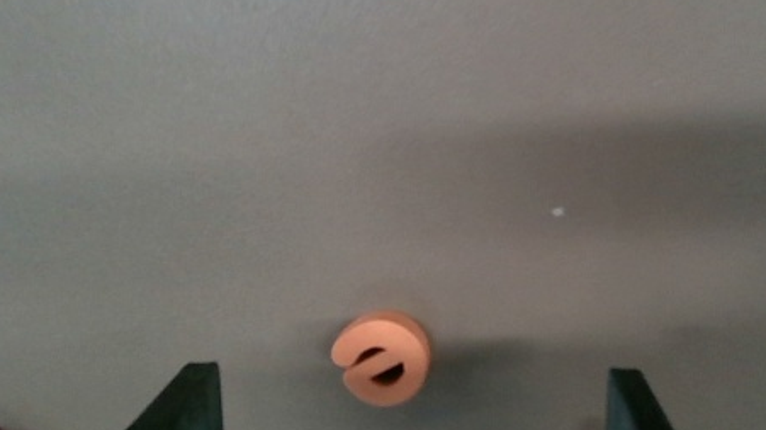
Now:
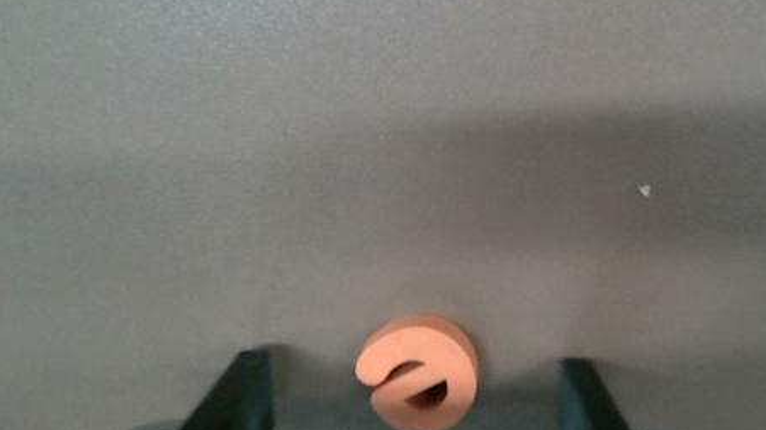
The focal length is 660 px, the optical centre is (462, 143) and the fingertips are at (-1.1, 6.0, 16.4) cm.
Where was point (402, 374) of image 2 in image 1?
[368, 358]
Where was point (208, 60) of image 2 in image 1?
[202, 66]
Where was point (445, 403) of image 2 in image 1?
[402, 380]
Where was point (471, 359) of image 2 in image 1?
[423, 346]
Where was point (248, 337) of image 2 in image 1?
[233, 325]
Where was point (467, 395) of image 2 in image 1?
[420, 373]
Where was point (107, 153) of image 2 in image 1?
[103, 158]
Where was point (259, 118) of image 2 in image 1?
[250, 124]
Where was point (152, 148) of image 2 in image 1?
[145, 153]
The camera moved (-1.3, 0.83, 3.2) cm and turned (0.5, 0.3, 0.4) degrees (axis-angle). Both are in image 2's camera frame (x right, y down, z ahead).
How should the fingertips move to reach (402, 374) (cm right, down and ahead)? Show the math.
Same point in image 1: (368, 358)
Lens distortion: small
Corrected for the turn = (368, 358) rotated by (-0.5, -0.3, -0.4) degrees = (366, 365)
Parallax in x = 366 - 402 = -36 px
Pixels from centre = 366 - 462 = -96 px
Depth = (focal length * move right - pixels from centre * move ahead) / parallax = (660 * (-1.3) - (-96) * 3.2) / (-36) = (-858 - (-307.2)) / (-36) = -550.8 / (-36) = 15.3 cm
Right of the camera = (x - centre x) * depth / focal length = (402 - 462) * 15.3 / 660 = -1.4 cm
Down from the camera = (y - centre y) * depth / focal length = (374 - 143) * 15.3 / 660 = 5.4 cm
Offset = (right, down, depth) - fingertips = (-1.4, 5.4, 15.3) - (-1.1, 6.0, 16.4) = (-0.3, -0.6, -1.1) cm
Would the fingertips close on that exact spot? yes
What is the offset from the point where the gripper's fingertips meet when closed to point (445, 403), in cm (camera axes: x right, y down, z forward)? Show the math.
Same point in image 1: (402, 380)
Lens distortion: small
Corrected for the turn = (402, 380) rotated by (-0.5, -0.3, -0.4) degrees = (400, 387)
Parallax in x = 400 - 445 = -45 px
Pixels from centre = 400 - 462 = -62 px
Depth = (focal length * move right - pixels from centre * move ahead) / parallax = (660 * (-1.3) - (-62) * 3.2) / (-45) = (-858 - (-198.4)) / (-45) = -659.6 / (-45) = 14.7 cm
Right of the camera = (x - centre x) * depth / focal length = (445 - 462) * 14.7 / 660 = -0.4 cm
Down from the camera = (y - centre y) * depth / focal length = (403 - 143) * 14.7 / 660 = 5.8 cm
Offset = (right, down, depth) - fingertips = (-0.4, 5.8, 14.7) - (-1.1, 6.0, 16.4) = (0.7, -0.2, -1.7) cm
Would the fingertips close on that exact spot? yes
